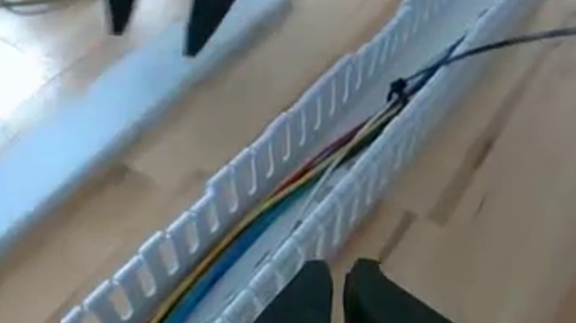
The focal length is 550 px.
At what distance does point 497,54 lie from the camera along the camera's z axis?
365 mm

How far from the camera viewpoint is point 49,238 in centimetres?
27.8

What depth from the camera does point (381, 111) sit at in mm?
322

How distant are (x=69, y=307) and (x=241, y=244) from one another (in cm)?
8.6

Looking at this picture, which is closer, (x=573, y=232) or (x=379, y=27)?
(x=573, y=232)

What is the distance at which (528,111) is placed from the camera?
0.328 m

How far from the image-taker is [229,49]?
38.0 centimetres

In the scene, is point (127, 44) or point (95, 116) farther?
point (127, 44)

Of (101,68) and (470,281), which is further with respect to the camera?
(101,68)

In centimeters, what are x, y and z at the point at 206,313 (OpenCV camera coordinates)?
(-3.7, 6.9, 24.4)

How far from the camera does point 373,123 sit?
316mm

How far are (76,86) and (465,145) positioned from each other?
24.9cm

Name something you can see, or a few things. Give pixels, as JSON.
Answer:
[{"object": "cables", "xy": [275, 216]}]

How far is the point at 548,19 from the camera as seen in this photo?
0.390m

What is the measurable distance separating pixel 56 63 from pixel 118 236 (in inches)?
6.52

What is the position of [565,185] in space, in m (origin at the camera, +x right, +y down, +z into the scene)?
(0.146, 0.013, 0.289)

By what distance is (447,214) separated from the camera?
0.915 feet

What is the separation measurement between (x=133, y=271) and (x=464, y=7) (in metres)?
0.296
